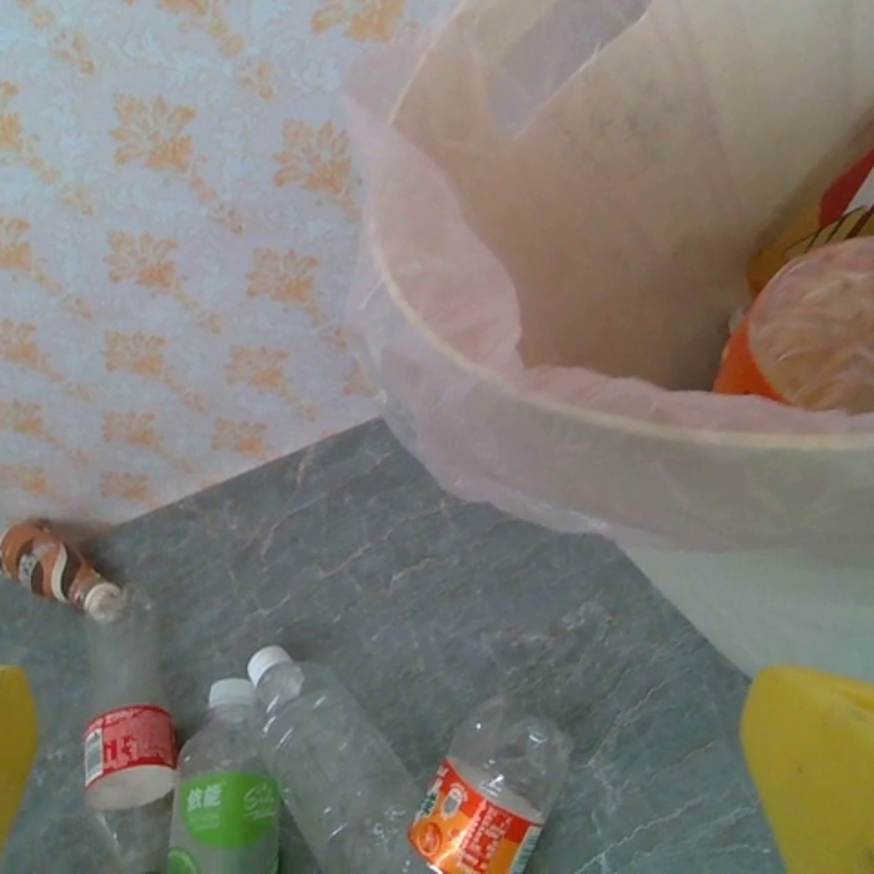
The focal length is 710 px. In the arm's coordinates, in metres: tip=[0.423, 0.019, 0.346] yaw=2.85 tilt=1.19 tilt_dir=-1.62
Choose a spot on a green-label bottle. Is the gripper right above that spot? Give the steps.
Green-label bottle: at (224, 802)
Spot straight below the gripper: below the image
Offset right in the image ≈ -0.279 m
Offset up in the image ≈ 0.059 m
Image right, in the arm's axes = (cos(yaw), sin(yaw)) = (cos(2.85), sin(2.85)) = (-0.958, 0.287)
Image up, in the arm's axes = (-sin(yaw), cos(yaw)) = (-0.287, -0.958)
Move = offset right × image right + offset up × image up = -0.279 × (-0.958, 0.287) + 0.059 × (-0.287, -0.958) = (0.250, -0.137) m
Target = tip + move = (0.423, 0.019) + (0.250, -0.137) = (0.673, -0.118) m
Length of the move = √(0.250² + (-0.137)²) = 0.285 m
Lined up (within 0.02 m)? 0.285 ≥ 0.02, so no
